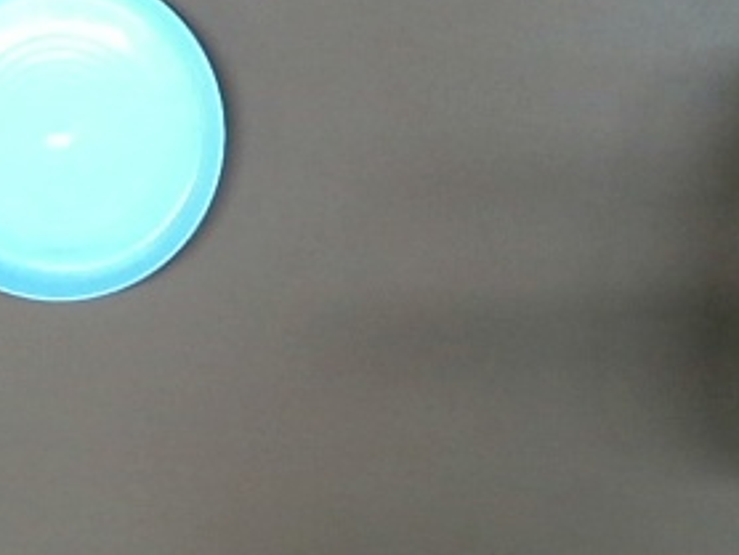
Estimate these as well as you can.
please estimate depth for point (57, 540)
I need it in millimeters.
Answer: 605 mm
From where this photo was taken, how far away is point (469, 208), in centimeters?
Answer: 59.6 cm
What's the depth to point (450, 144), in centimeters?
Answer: 58.8 cm
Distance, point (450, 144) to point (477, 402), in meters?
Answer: 0.151 m
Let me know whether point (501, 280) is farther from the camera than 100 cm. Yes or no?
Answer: No
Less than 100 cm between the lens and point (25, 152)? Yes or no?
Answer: Yes
